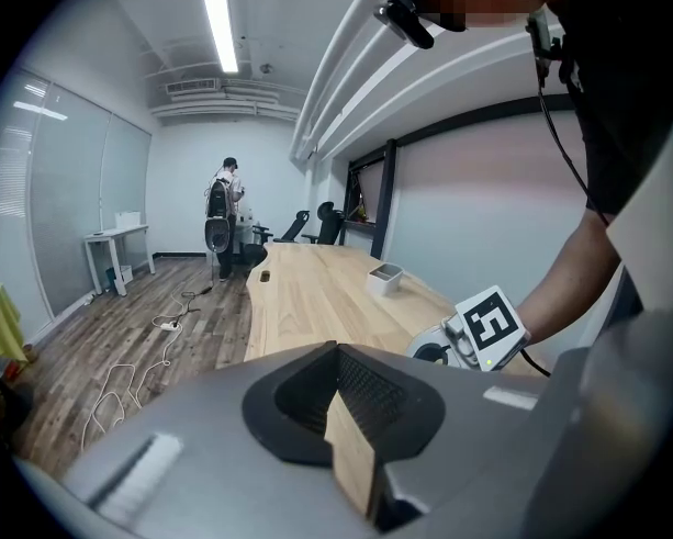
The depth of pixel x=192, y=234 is two hundred fifty-eight centimetres.
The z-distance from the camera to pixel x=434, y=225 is one hundred twelve centimetres.
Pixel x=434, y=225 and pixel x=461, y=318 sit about one hundred seventeen centimetres from each other.
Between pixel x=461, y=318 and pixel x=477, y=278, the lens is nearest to pixel x=461, y=318.
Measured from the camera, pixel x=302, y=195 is three hundred nine centimetres away.
